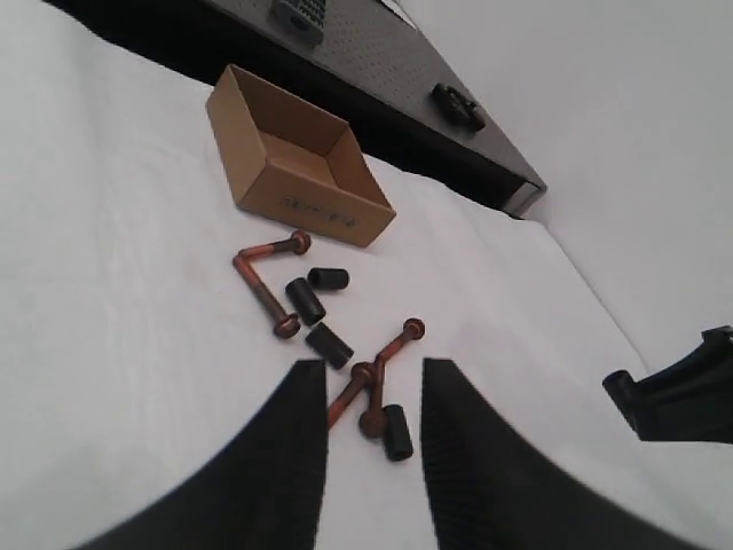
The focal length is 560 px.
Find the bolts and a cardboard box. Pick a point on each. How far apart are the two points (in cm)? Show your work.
Bolts: at (261, 290), depth ≈ 39.9 cm
Cardboard box: at (300, 205), depth ≈ 47.7 cm
Offset in the image plane ≈ 6.9 cm
Depth offset = 47.7 - 39.9 = 7.8 cm
Total distance = √(offset in the image plane² + depth offset²) = √(6.9² + 7.8²) = 10.4 cm
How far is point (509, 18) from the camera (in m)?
1.179
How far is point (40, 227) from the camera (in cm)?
32.9
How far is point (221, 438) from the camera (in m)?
0.314
